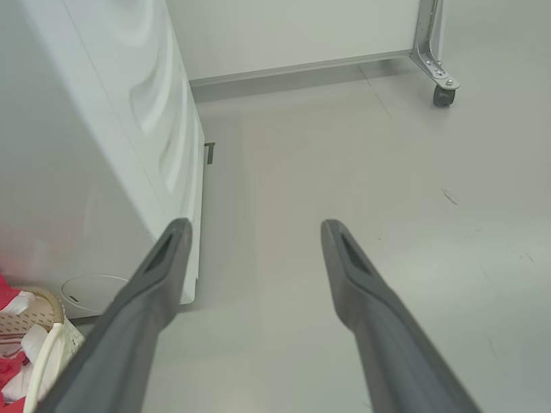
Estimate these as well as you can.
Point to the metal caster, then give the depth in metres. [443, 93], 0.776 m
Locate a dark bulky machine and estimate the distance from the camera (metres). not in the image
